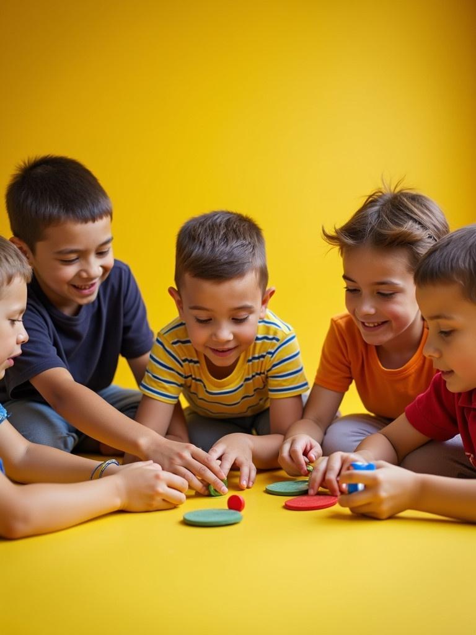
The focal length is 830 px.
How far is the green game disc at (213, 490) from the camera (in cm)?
158.1
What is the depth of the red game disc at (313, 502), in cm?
147.2
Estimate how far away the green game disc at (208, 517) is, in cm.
139.6
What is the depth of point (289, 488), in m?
1.59
